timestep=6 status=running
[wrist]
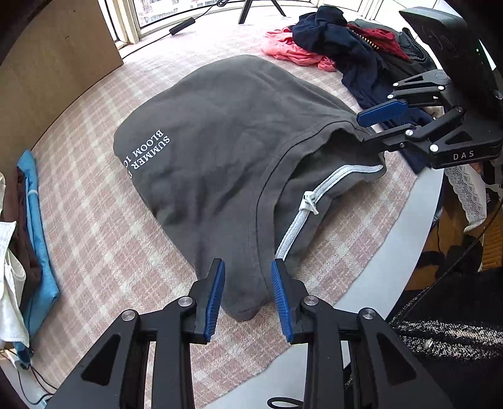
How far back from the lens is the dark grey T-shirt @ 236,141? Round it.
18cm

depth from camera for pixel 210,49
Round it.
28cm

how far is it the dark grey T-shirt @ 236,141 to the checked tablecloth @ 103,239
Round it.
18cm

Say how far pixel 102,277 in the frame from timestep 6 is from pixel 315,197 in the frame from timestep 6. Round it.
24cm

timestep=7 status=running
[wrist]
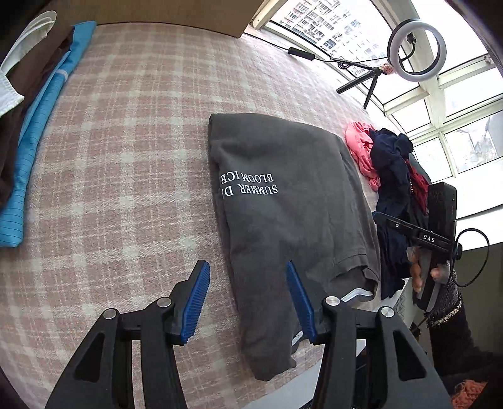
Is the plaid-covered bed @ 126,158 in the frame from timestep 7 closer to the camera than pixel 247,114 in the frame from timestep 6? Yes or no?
yes

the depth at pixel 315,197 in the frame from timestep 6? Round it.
17cm

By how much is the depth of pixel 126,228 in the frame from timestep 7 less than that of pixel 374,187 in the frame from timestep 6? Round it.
8cm

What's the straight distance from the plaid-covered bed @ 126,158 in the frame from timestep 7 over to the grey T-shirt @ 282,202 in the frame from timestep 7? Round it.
15cm

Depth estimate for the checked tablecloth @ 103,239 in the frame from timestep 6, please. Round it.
17cm

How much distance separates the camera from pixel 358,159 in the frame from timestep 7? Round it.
35cm

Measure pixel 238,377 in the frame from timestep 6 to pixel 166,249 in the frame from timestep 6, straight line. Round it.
16cm

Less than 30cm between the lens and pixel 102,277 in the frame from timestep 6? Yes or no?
yes

